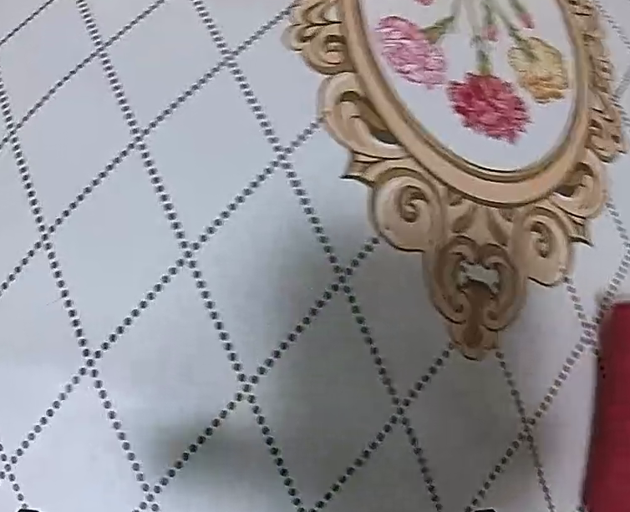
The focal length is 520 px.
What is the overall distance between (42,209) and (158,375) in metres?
0.104

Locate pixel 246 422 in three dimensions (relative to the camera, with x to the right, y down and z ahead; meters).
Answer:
(-0.030, 0.075, 0.222)

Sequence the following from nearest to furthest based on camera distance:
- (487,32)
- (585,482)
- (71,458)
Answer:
(71,458), (585,482), (487,32)

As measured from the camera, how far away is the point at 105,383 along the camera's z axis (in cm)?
21.6

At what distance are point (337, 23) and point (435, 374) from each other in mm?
205

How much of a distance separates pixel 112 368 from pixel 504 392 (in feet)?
0.636

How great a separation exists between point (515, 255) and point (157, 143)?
195 millimetres

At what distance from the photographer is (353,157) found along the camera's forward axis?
10.40 inches

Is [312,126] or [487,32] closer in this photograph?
[312,126]

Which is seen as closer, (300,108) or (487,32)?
(300,108)

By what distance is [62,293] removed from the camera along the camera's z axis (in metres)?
0.224

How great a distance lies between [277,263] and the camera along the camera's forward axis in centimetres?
24.3

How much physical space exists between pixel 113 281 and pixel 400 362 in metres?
0.142

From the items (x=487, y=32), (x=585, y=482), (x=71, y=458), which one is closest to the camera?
(x=71, y=458)

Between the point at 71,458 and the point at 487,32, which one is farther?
the point at 487,32

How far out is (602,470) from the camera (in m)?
0.220

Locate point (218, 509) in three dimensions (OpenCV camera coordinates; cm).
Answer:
(-4.3, 11.4, 20.9)

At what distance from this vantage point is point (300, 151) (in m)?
0.260

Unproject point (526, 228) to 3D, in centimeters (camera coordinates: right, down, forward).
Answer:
(11.8, -2.0, 27.1)

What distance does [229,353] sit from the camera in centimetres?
22.9

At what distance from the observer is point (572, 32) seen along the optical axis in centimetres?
32.3

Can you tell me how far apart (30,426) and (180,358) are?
8.0cm

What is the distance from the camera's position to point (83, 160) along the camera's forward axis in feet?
0.796
